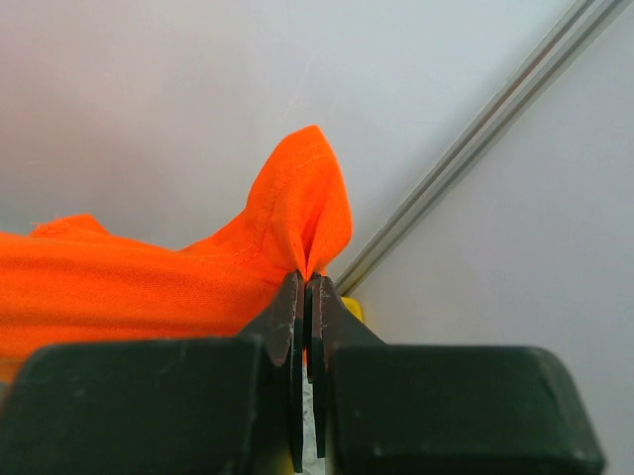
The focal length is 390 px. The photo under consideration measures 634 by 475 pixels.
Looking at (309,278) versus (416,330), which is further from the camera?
(416,330)

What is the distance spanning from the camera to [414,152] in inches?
22.17

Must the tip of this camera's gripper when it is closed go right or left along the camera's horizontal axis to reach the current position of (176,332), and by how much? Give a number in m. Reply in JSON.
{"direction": "left", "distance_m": 0.049}

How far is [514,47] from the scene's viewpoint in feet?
1.484

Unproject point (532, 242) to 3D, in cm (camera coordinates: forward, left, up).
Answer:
(45.8, -25.4, -0.7)

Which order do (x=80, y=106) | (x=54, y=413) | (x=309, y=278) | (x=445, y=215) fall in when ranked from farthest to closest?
(x=445, y=215)
(x=80, y=106)
(x=309, y=278)
(x=54, y=413)

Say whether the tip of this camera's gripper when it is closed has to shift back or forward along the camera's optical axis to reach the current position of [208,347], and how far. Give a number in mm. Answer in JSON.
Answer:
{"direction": "back", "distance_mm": 115}

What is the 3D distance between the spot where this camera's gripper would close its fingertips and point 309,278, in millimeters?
15

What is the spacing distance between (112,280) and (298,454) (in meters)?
0.096

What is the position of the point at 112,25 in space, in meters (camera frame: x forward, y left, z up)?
(0.362, 0.195, 0.200)

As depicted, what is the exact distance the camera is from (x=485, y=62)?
46.2 cm

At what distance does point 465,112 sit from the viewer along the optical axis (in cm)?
51.8

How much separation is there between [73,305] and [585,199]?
18.29 inches

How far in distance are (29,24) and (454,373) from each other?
0.469 metres

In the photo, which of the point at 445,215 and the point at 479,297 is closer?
the point at 479,297

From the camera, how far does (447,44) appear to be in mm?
436

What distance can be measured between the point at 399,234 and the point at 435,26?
349 millimetres

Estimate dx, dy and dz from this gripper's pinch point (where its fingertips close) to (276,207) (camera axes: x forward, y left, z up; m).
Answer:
(0.001, 0.013, 0.029)

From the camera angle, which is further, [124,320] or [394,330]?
[394,330]

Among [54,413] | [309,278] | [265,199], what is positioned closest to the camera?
[54,413]

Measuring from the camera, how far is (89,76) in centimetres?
39.6

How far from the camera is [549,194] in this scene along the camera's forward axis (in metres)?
0.447

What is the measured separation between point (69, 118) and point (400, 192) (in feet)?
1.517

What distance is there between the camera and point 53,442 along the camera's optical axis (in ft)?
0.096

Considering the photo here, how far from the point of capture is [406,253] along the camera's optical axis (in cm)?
67.7

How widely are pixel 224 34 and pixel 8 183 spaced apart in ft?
1.134

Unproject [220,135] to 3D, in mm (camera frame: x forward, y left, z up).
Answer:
(480, 122, 127)
